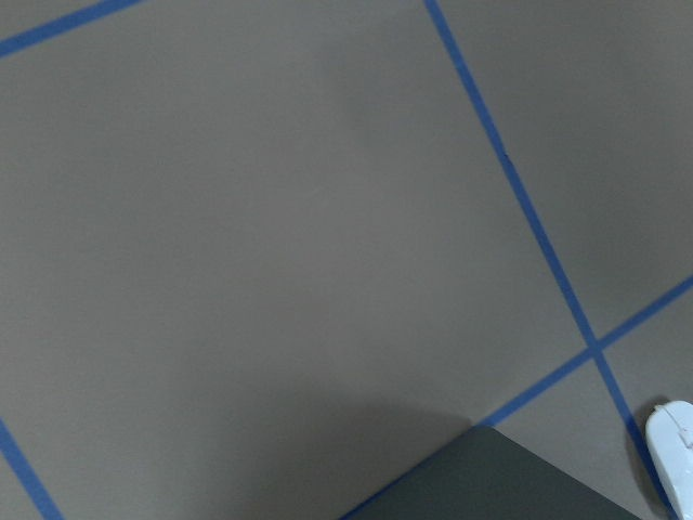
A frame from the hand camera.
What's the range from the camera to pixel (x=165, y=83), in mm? ~337 millimeters
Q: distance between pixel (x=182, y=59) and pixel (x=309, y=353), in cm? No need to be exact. ~22 centimeters
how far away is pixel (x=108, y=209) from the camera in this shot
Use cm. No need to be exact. ~33 centimeters
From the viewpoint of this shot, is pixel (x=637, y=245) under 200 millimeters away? no
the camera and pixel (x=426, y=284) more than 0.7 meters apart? no
